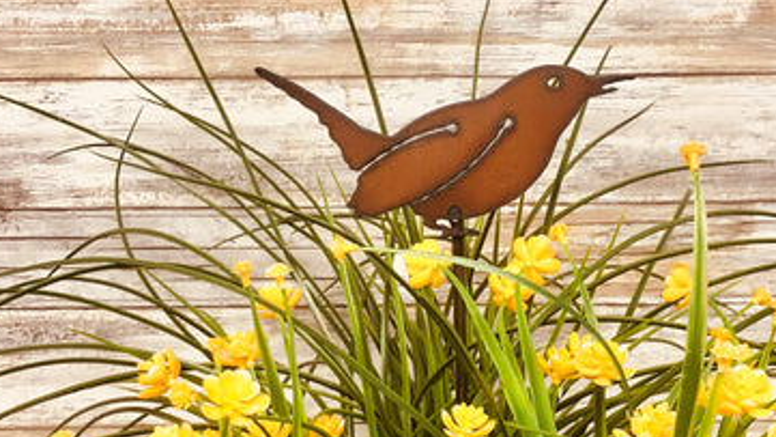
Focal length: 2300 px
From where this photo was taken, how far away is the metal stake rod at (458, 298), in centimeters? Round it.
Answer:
Around 93 cm
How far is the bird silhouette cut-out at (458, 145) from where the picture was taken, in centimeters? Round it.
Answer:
Around 89 cm
